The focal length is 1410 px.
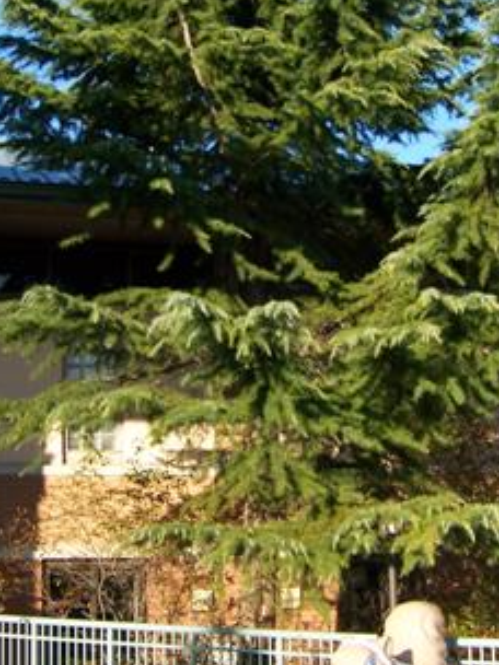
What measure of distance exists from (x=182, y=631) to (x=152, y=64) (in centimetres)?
556

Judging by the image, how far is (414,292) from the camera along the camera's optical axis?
42.4 feet

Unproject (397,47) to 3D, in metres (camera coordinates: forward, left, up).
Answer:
(13.17, -1.39, 2.69)

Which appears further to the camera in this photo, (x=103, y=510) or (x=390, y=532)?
(x=103, y=510)

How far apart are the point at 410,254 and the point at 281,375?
1.62m

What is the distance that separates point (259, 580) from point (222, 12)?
225 inches

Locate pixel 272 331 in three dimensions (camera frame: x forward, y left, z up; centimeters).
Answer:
(1211, -20, 1)

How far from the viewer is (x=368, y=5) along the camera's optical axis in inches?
538

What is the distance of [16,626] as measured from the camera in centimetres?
1610

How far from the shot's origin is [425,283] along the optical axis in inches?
539

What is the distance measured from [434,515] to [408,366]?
1372mm

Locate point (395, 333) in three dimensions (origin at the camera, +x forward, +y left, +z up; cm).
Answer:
(1208, -124, -1)

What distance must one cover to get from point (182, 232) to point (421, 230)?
4217 mm

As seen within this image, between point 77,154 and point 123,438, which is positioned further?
point 123,438

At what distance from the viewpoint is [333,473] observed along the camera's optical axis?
13.6 metres

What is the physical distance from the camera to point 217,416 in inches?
516

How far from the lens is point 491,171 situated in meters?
12.8

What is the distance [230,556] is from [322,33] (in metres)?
5.11

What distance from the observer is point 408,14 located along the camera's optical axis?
550 inches

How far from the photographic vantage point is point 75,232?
1927 cm

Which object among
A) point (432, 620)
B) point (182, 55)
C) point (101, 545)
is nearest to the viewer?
point (432, 620)

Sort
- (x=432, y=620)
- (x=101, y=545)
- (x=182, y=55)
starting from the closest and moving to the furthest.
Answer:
1. (x=432, y=620)
2. (x=182, y=55)
3. (x=101, y=545)

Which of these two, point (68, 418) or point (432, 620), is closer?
point (432, 620)
